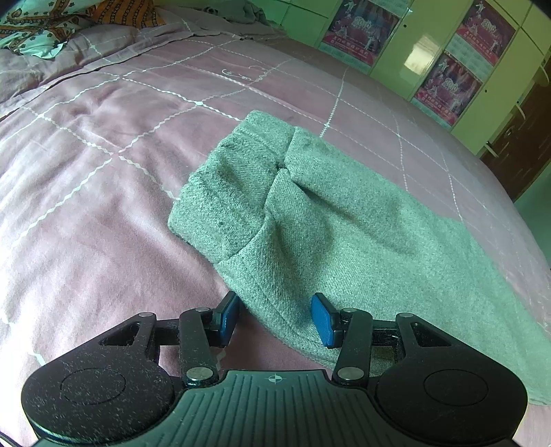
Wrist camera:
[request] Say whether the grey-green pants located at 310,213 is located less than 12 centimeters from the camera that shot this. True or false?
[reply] False
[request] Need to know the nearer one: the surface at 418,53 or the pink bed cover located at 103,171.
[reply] The pink bed cover located at 103,171
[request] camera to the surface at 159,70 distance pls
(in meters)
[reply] 0.32 meters
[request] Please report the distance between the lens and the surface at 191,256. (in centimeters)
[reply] 15 centimeters
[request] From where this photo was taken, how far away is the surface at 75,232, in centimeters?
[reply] 12 centimeters
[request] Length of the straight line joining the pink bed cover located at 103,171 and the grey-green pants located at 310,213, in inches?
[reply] 6 inches
